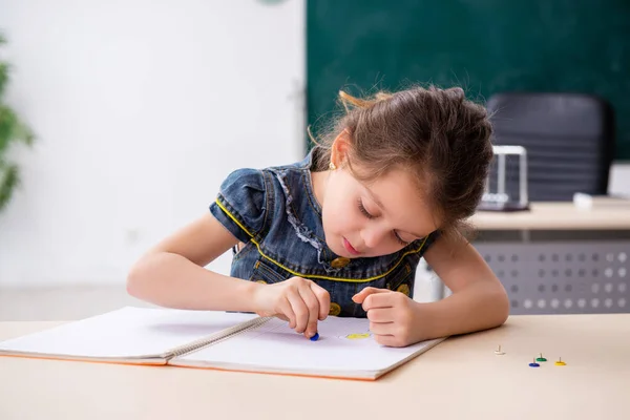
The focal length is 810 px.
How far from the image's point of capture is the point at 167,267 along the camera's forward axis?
1213mm

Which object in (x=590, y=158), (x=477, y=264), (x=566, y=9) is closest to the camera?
(x=477, y=264)

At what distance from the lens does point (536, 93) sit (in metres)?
3.66

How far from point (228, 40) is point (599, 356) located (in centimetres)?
396

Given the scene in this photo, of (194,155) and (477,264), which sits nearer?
(477,264)

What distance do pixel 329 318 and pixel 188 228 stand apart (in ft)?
0.90

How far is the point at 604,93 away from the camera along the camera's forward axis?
171 inches

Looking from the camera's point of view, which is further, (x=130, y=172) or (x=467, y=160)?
(x=130, y=172)

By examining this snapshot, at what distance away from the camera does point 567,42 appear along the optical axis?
4.36m

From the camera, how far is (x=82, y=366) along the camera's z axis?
36.8 inches

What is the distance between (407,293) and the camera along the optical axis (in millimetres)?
1458

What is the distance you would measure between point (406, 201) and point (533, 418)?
414 millimetres

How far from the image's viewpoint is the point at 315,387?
859mm

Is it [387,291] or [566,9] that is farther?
[566,9]

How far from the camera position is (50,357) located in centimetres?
97

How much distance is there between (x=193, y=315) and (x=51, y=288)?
3929mm

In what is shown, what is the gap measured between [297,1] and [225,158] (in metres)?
1.01

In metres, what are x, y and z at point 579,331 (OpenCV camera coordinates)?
(0.39, 0.18, 1.18)

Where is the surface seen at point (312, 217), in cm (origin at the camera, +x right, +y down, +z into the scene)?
(0, 1, 138)

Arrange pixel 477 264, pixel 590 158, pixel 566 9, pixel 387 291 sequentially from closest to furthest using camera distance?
pixel 387 291 → pixel 477 264 → pixel 590 158 → pixel 566 9

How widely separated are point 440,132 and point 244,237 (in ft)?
1.33

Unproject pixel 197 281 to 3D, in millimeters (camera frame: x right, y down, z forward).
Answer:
(-172, 106, 1188)

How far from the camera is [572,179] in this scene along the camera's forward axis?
359 cm
